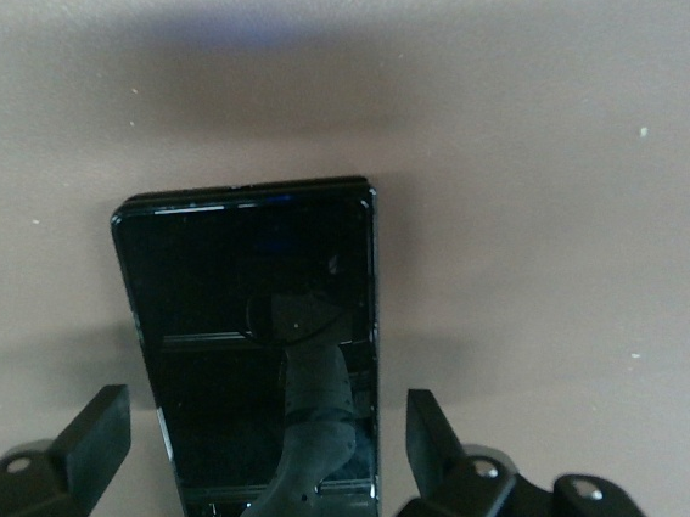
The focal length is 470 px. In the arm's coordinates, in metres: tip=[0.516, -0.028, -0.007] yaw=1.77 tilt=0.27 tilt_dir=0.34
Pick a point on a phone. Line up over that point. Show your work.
Phone: at (250, 280)
Going straight down, the gripper lands at: (272, 399)
Gap right in the picture ~ -0.005 m
Gap up in the picture ~ 0.053 m
Picture right, in the arm's axes = (cos(yaw), sin(yaw)) = (cos(1.77), sin(1.77)) = (-0.198, 0.980)
Picture up, in the arm's axes = (-sin(yaw), cos(yaw)) = (-0.980, -0.198)
Move = gap right * picture right + gap up * picture up = -0.005 * (-0.198, 0.980) + 0.053 * (-0.980, -0.198) = (-0.051, -0.015) m
New position = tip + move = (0.516, -0.028) + (-0.051, -0.015) = (0.465, -0.043) m
Distance to move = sqrt((-0.051)**2 + (-0.015)**2) = 0.053 m
Lined up before moving (within 0.02 m)? 0.053 >= 0.02, so no
